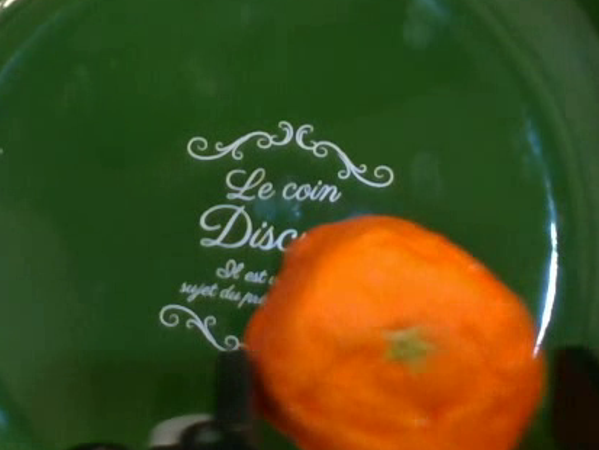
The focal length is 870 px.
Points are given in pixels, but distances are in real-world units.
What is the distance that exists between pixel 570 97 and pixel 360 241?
0.078m

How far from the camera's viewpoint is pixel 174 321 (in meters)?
0.221

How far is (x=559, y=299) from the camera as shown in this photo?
228 mm

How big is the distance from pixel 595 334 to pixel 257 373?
0.091 m

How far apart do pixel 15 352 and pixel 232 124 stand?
0.080 meters

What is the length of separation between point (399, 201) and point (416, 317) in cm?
5.5

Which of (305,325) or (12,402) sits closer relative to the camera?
(305,325)

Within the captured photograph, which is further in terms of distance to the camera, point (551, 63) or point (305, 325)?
point (551, 63)

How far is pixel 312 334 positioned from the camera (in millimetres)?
180

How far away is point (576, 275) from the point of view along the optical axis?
0.747ft

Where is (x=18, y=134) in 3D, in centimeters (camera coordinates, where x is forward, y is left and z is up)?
(22.3, 7.3, 2.3)

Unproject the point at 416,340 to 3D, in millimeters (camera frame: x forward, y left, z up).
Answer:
(179, -24, -23)

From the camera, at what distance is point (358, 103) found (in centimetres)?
23.1

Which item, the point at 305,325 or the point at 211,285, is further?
the point at 211,285

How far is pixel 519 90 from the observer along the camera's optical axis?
0.231 m

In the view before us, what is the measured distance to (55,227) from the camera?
221mm

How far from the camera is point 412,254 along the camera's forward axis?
18.4 cm

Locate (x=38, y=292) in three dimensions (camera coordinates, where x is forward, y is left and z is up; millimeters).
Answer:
(219, 66, -17)

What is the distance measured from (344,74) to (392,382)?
89mm

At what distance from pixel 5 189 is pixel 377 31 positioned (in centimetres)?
10.5

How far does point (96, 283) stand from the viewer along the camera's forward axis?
221mm
